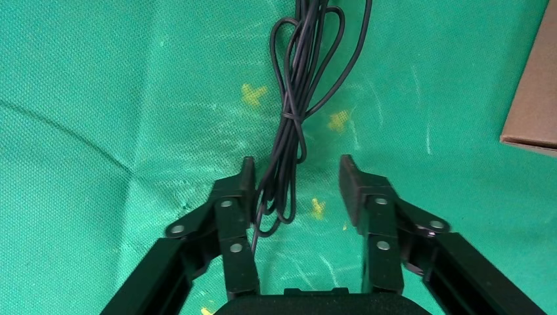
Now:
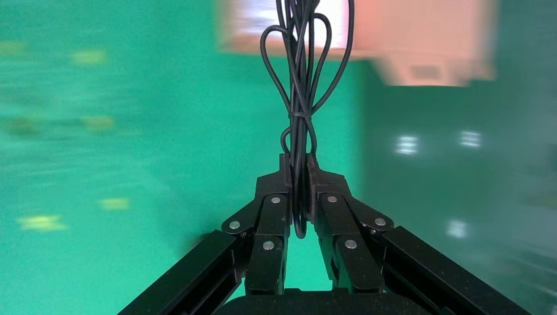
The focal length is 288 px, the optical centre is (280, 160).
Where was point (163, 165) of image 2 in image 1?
[303, 265]
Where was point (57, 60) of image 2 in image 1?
[216, 117]
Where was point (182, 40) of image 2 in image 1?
[373, 108]
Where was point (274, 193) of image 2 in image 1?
on the gripper
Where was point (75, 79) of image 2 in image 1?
[230, 145]
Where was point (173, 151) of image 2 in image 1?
[319, 250]
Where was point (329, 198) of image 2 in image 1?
on the gripper
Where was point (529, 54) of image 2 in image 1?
out of view
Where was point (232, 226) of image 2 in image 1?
on the gripper
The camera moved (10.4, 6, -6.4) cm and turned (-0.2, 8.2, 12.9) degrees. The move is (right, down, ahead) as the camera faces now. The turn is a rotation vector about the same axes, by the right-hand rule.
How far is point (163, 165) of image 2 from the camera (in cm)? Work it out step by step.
Same point in image 1: (303, 265)
Lens distortion: small
Corrected for the turn = (303, 265) rotated by (0.2, -8.2, -12.9) degrees = (285, 260)
Disparity in x = 285 − 163 = 122 px
Pixels from centre = 285 − 280 = 5 px
Depth = (focal length × move right − pixels from centre × move ahead) / disparity = (288 × 10.4 − 5 × (-6.4)) / 122 = (2995.2 − (-32)) / 122 = 3027.2 / 122 = 24.8 cm
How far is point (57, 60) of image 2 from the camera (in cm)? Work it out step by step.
Same point in image 1: (216, 117)
Lens distortion: small
Corrected for the turn = (216, 117) rotated by (0.2, -8.2, -12.9) degrees = (163, 135)
Disparity in x = 163 − 57 = 106 px
Pixels from centre = 163 − 280 = -117 px
Depth = (focal length × move right − pixels from centre × move ahead) / disparity = (288 × 10.4 − (-117) × (-6.4)) / 106 = (2995.2 − 748.8) / 106 = 2246.4 / 106 = 21.2 cm
